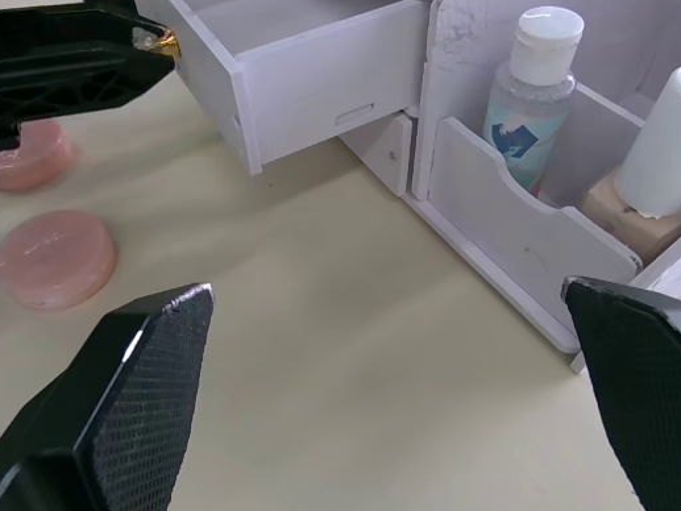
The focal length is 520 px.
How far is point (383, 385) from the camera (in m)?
0.22
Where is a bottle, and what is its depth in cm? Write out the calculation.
Position in the image: (534, 84)
Opposite edges: (511, 172), (554, 6)
Span in the image = √((554 - 511)² + (172 - 6)²) = 171 px
Actual span ≈ 6.4 cm
Depth = focal length · actual span / span in the image = 520 · 6.4 / 171 = 19.5 cm
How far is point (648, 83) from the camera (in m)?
0.30
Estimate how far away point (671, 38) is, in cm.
27.9
